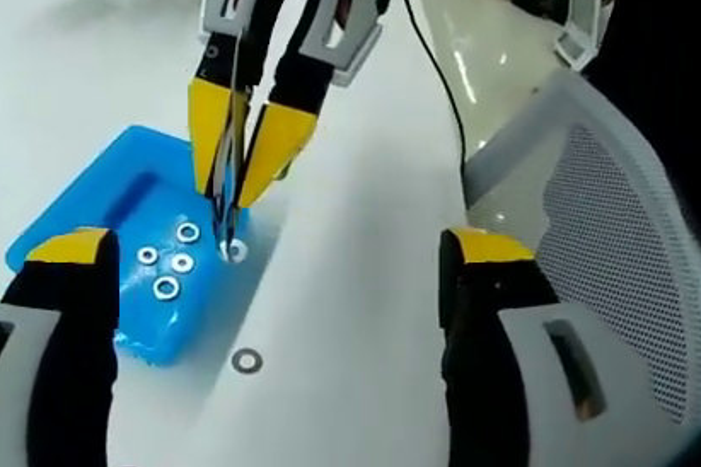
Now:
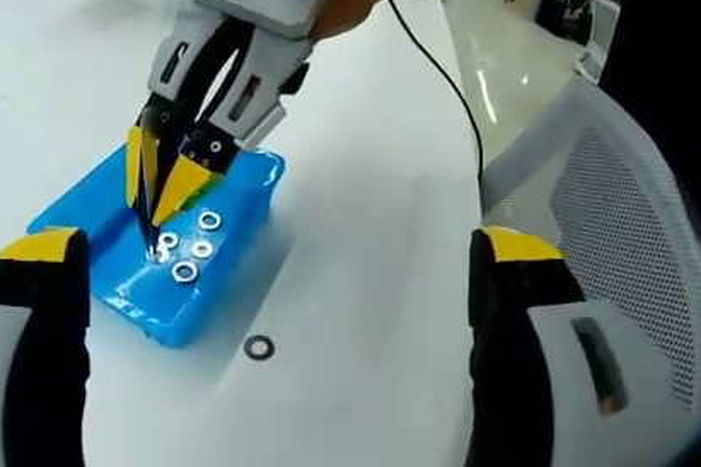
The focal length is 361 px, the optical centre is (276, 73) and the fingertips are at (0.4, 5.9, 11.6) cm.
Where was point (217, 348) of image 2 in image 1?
[204, 363]
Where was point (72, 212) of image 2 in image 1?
[55, 229]
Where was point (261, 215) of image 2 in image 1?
[240, 226]
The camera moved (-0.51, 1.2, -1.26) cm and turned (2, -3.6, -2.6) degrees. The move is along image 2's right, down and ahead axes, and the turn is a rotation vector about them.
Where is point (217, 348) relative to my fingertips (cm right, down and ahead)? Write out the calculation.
Same point in image 1: (204, 363)
Lens distortion: too large to triangulate
Depth ~ 17.8 cm
Right of the camera ~ -3.8 cm
Down from the camera ~ 17.5 cm
Offset = (right, down, depth) - fingertips = (-3.8, 17.5, 17.8) - (0.4, 5.9, 11.6) = (-4.2, 11.6, 6.2) cm
Would closing now pinch that exact spot? no
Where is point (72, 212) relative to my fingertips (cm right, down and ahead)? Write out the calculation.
Same point in image 1: (55, 229)
Lens distortion: too large to triangulate
Depth ~ 21.2 cm
Right of the camera ~ -14.5 cm
Down from the camera ~ 9.8 cm
Offset = (right, down, depth) - fingertips = (-14.5, 9.8, 21.2) - (0.4, 5.9, 11.6) = (-14.9, 3.9, 9.6) cm
Would closing now pinch that exact spot? no
